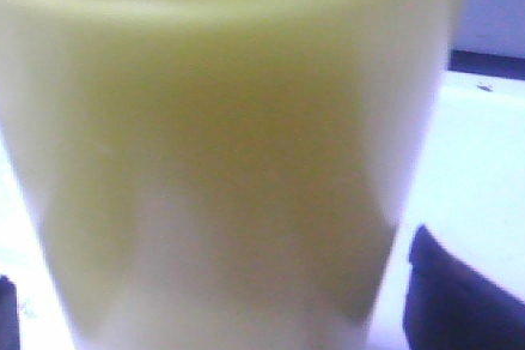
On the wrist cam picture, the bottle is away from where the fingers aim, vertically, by 5.4 cm up.
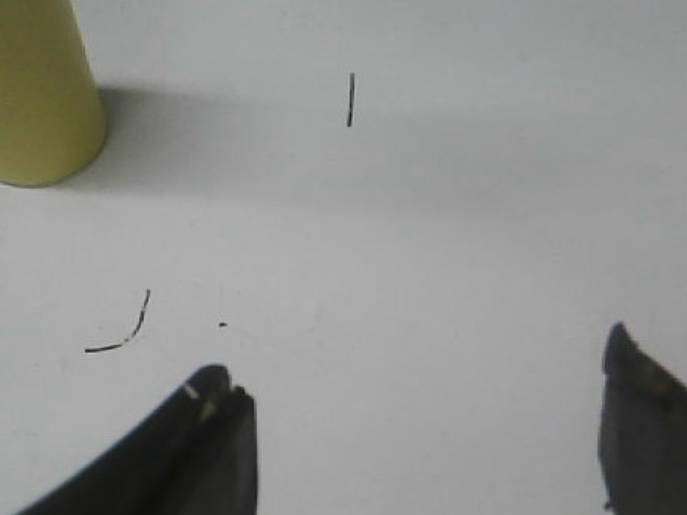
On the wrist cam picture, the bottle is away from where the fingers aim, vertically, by 2.2 cm up.
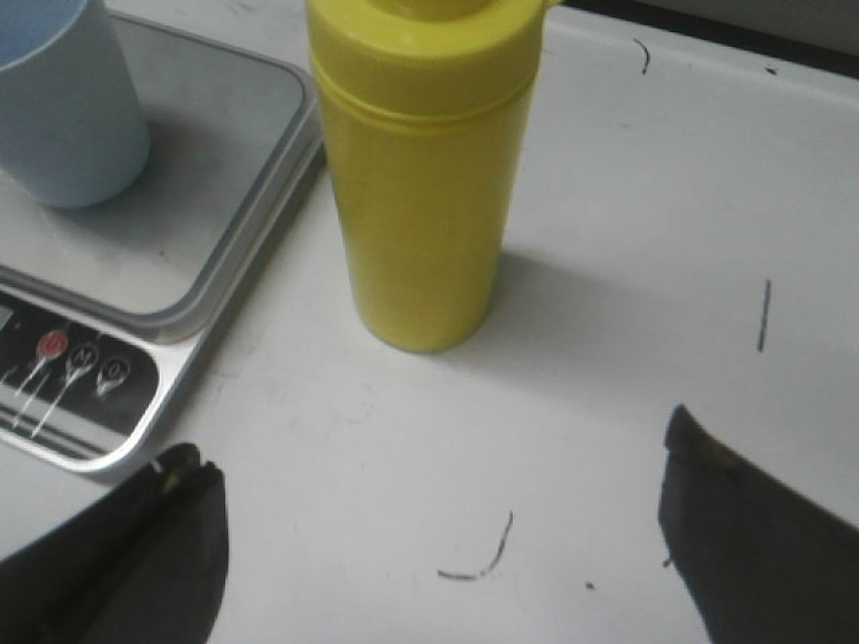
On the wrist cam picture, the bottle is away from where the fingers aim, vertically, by 6.6 cm up.
